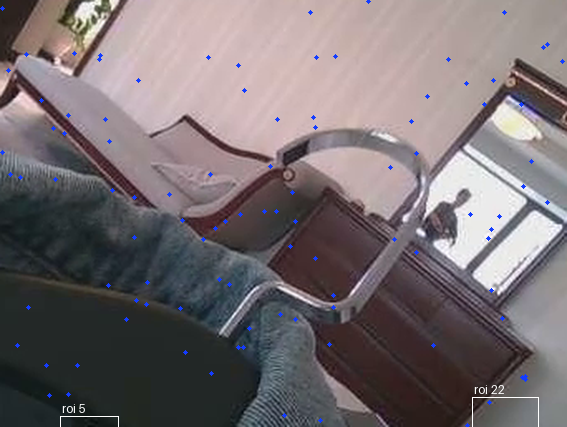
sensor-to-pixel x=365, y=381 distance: 2.96 m
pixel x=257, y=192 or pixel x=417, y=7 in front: pixel x=257, y=192
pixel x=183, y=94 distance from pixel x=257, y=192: 1.29 m
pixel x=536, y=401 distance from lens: 3.12 m
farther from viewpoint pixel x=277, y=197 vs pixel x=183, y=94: pixel x=183, y=94
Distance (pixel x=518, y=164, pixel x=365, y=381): 1.27 m
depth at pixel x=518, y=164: 3.27 m
